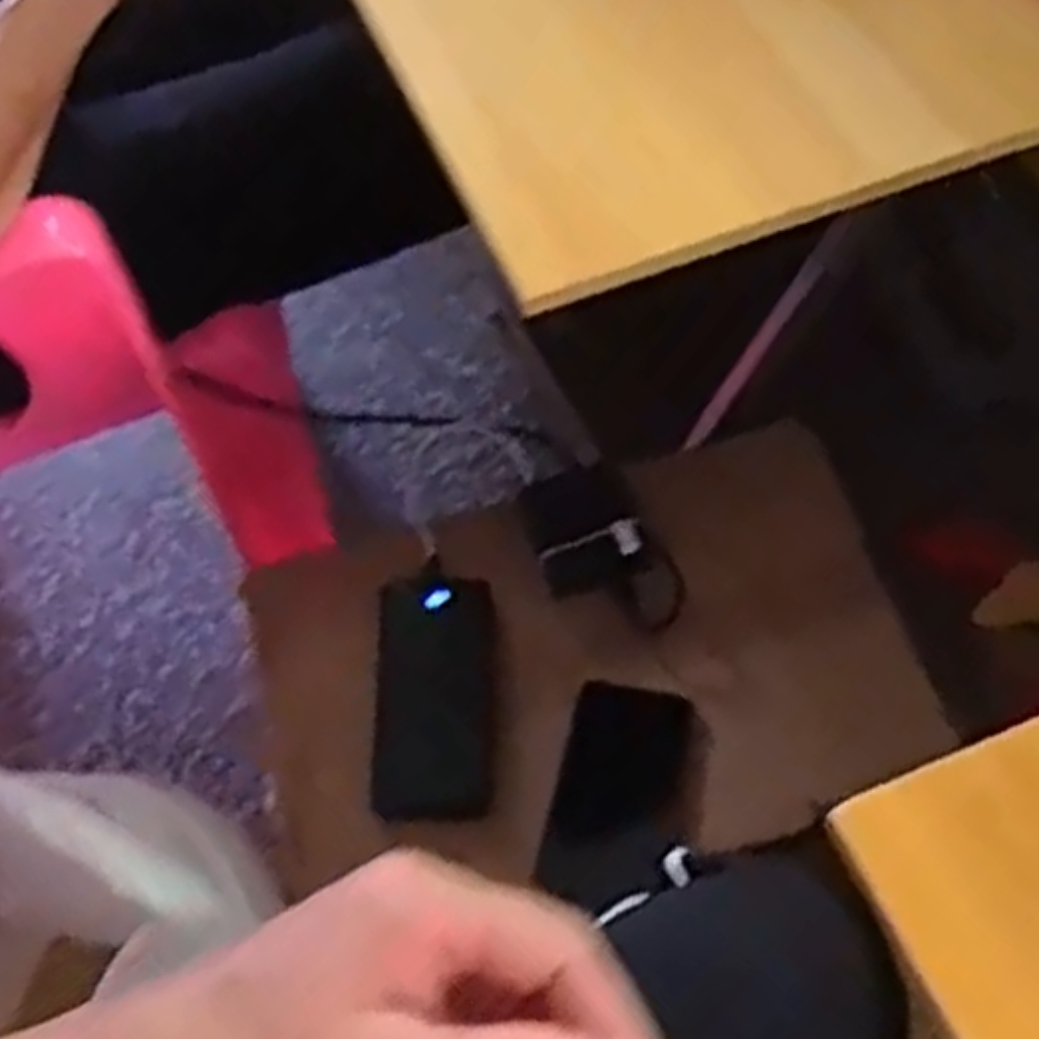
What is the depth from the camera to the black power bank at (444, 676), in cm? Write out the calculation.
Edges: (436, 557), (422, 825)
Physical size across the view ≈ 17.5 cm
Size in pixels = √((436 − 422)² + (825 − 557)²) = 268 px
Focal length ≈ 1320 px
Distance from the camera = focal length × physical size ÷ size in pixels = 1320 × 17.5 ÷ 268 = 86.2 cm
